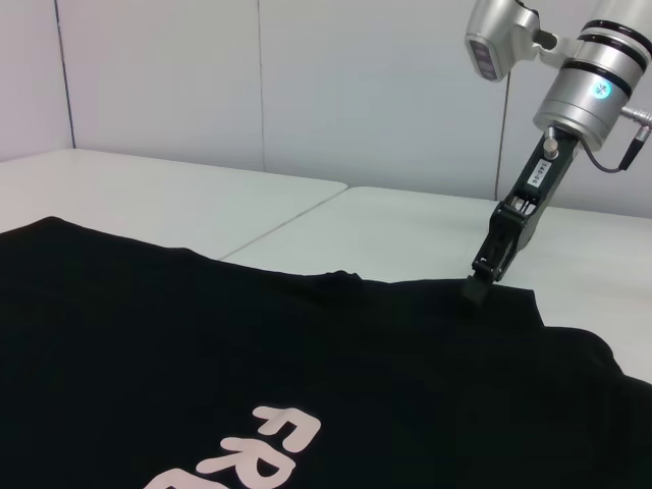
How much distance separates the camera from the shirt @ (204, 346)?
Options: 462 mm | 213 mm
462 mm
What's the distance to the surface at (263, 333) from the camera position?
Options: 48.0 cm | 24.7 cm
48.0 cm
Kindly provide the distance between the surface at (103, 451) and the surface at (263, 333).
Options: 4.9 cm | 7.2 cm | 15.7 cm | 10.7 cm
15.7 cm
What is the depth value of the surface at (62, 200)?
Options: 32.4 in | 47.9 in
32.4 in
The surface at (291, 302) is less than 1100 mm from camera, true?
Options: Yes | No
Yes
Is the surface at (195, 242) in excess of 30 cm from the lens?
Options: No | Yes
Yes
